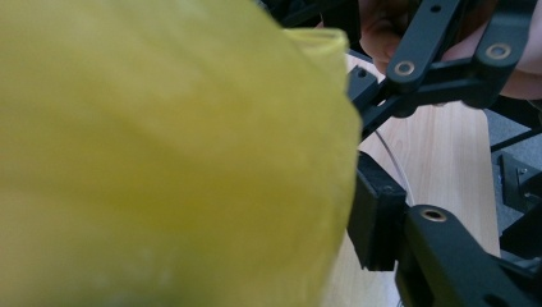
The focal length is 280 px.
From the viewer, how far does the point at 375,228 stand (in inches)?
2.90

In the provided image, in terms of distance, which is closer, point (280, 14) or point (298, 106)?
point (298, 106)

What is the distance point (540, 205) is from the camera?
1.306 feet

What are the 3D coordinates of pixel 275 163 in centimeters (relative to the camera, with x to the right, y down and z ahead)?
(0.1, 0.2, 6.6)

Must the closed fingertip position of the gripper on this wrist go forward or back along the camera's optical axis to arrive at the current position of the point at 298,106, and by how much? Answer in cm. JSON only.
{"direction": "back", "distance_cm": 4.3}

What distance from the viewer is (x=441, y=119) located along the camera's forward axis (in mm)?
403

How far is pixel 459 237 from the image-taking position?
63 millimetres

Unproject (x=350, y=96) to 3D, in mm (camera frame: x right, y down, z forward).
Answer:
(21, -15, 73)

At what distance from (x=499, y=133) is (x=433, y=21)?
5.004 feet

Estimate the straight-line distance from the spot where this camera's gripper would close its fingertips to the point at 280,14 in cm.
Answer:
7.5

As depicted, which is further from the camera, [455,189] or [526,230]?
[526,230]

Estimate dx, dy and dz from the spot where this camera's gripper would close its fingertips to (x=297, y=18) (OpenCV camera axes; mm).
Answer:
(3, -71, 17)

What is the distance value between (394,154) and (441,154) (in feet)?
0.23

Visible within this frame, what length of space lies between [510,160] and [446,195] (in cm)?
129.8

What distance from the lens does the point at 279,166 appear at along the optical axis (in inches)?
2.62

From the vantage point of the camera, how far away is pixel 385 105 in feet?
0.29

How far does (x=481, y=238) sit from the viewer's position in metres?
0.30

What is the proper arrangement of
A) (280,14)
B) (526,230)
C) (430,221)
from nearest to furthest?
(430,221) < (280,14) < (526,230)

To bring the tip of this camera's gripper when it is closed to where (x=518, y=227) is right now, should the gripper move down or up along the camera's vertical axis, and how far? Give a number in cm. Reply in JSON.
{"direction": "down", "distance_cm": 10.5}

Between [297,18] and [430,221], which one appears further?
[297,18]

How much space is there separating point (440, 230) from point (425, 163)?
32.5 cm

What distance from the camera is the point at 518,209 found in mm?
1118

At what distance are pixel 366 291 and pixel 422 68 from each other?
22.3cm

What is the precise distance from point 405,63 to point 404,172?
278 millimetres

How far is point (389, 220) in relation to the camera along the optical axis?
7.4cm

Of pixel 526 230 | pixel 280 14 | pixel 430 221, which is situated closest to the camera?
pixel 430 221

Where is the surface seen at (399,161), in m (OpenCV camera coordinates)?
(0.160, 0.010, 0.344)
